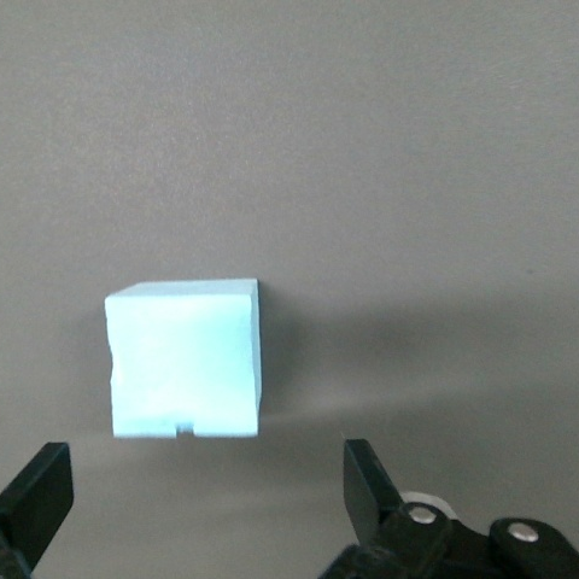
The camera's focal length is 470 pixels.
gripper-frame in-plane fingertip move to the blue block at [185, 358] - Left 12 mm and up 33 mm.
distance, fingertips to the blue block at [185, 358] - 48 mm.
